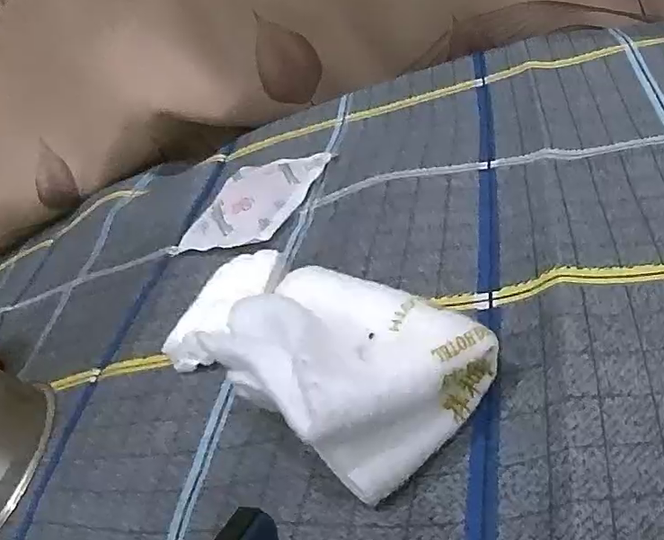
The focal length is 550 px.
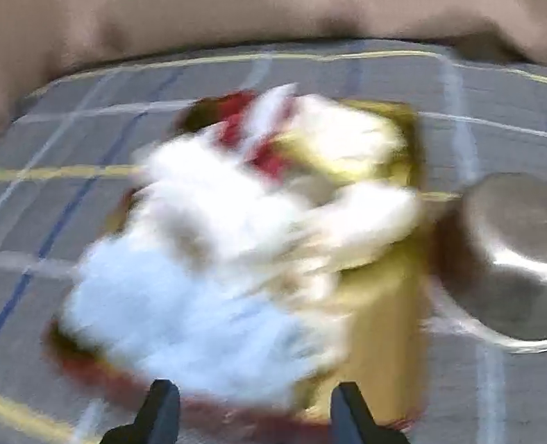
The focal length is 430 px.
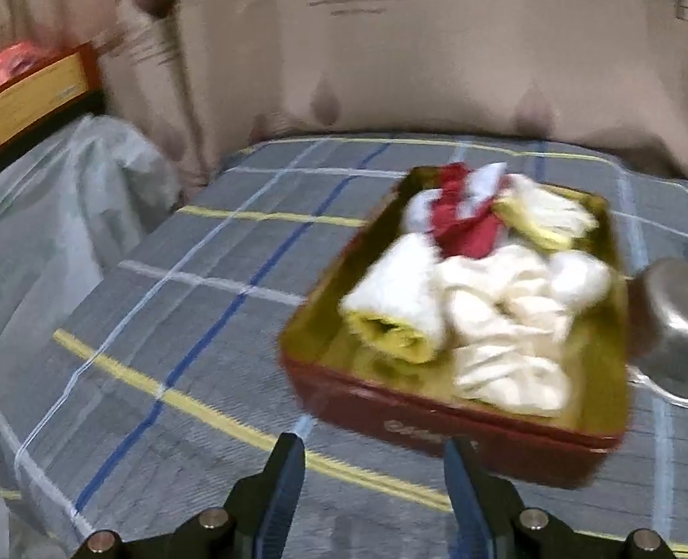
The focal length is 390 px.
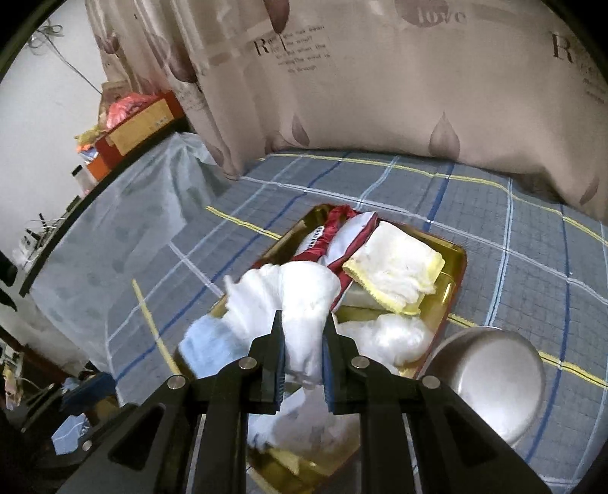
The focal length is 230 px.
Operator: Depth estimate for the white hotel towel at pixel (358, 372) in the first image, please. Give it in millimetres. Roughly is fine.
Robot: 144
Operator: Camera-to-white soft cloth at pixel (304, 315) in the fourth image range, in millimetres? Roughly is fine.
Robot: 106
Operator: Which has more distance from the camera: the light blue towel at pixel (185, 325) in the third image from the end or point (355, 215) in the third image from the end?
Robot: point (355, 215) in the third image from the end
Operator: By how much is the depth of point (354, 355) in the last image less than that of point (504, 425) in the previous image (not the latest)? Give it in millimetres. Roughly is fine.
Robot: 62
